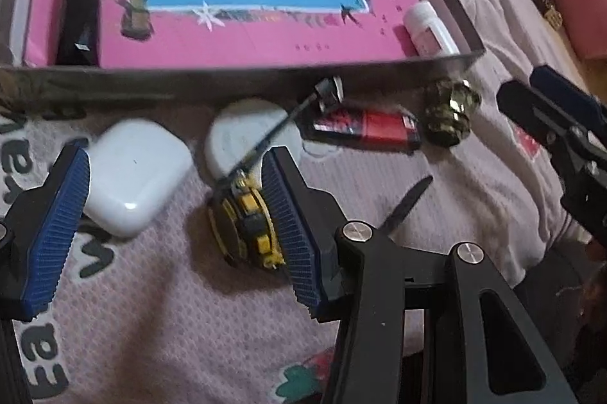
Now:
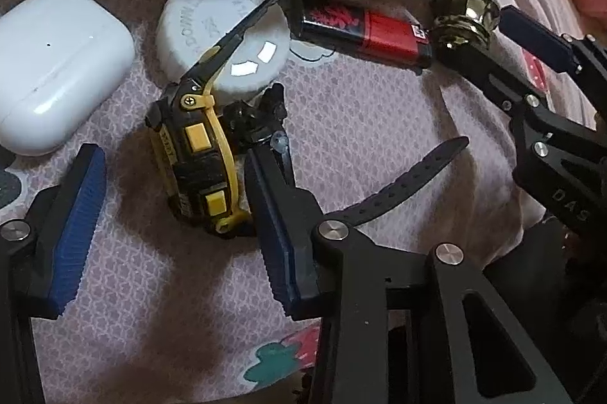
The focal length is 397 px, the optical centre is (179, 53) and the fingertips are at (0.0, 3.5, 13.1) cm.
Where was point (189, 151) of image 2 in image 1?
[244, 211]
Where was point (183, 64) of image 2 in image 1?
[224, 171]
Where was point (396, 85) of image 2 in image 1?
[389, 167]
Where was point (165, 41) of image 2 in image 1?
[212, 155]
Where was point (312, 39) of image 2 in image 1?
[321, 139]
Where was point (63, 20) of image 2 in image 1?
[142, 143]
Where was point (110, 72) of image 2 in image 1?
[176, 176]
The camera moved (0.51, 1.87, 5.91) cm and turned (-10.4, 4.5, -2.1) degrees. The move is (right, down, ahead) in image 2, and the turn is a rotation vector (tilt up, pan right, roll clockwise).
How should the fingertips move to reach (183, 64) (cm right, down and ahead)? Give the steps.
Match in image 1: (224, 171)
Lens distortion: too large to triangulate
Depth by eye ≈ 13.4 cm
Right of the camera = (x − centre x) × depth ÷ focal length = (183 − 179) × 13.4 ÷ 397 = 0.1 cm
Down from the camera = (y − centre y) × depth ÷ focal length = (64 − 53) × 13.4 ÷ 397 = 0.4 cm
Offset = (right, down, depth) − fingertips = (0.1, 0.4, 13.4) − (0.0, 3.5, 13.1) = (0.1, -3.1, 0.3) cm
If I closed now, would that point be between the fingertips? no
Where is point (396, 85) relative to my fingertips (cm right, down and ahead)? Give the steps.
Match in image 1: (389, 167)
Lens distortion: too large to triangulate
Depth by eye ≈ 16.8 cm
Right of the camera ≈ 10.3 cm
Down from the camera ≈ 1.5 cm
Offset = (right, down, depth) − fingertips = (10.3, 1.5, 16.8) − (0.0, 3.5, 13.1) = (10.3, -2.0, 3.7) cm
If I closed now, would that point be between the fingertips? no
